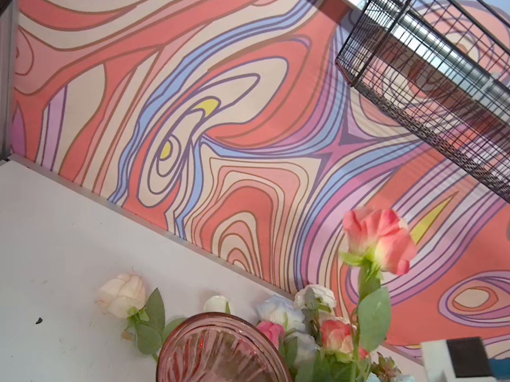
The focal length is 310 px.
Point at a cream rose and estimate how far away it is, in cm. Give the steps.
Position in the image: (122, 294)
Endpoints: (112, 279), (134, 311)
Apparent size = sqrt((134 - 112)**2 + (311 - 279)**2) = 39 px
Real size ~ 4.8 cm
Distance from the camera = focal length * real size / apparent size = 310 * 4.8 / 39 = 38.2 cm
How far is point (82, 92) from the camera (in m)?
0.511
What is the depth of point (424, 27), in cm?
39.0
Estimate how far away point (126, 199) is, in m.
0.604
